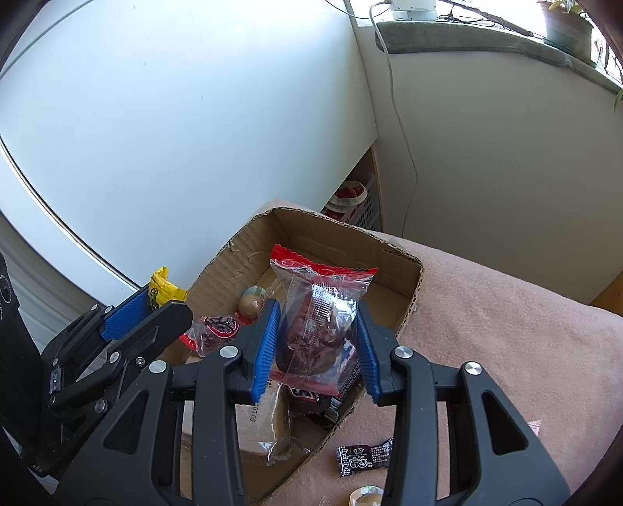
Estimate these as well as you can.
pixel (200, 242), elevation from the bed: 2.7 centimeters.
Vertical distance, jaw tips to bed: 8.4 centimeters.
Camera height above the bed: 20.5 centimeters.
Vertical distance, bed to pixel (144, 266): 7.1 centimeters.
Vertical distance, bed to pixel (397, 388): 12.4 centimeters.
